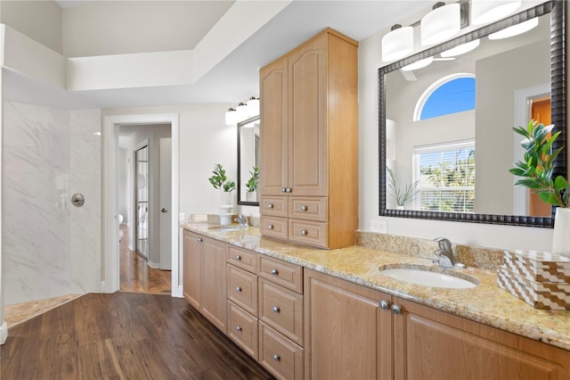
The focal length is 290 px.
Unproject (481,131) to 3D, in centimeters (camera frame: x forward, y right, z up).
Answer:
(145, 97, 29)

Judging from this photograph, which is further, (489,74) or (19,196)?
(19,196)

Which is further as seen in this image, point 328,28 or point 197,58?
point 197,58

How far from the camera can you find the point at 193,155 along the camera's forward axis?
352 centimetres

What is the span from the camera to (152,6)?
3232 mm

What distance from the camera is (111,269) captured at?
3641 millimetres

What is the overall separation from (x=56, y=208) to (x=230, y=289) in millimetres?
2697

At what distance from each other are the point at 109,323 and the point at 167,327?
0.61 m

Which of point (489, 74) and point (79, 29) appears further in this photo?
point (79, 29)

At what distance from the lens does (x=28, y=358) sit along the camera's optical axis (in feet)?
7.32

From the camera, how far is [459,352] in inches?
39.6

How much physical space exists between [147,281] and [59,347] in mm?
1679

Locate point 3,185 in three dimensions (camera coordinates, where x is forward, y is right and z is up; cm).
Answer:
(249, -238, 3)

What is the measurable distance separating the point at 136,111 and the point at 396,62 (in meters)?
3.12

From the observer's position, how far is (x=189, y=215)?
3.51 m

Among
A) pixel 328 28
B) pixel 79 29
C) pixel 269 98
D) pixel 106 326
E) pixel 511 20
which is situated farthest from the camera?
pixel 79 29

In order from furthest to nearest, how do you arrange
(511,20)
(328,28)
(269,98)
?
(269,98) > (328,28) > (511,20)

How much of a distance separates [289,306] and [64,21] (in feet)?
13.0

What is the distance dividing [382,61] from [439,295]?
4.86 ft

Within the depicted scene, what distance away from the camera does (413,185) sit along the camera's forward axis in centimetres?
175

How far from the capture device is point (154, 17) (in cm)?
323

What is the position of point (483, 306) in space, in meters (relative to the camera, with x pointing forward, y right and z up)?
(0.98, 0.66, -0.38)

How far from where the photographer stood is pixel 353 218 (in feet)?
6.61
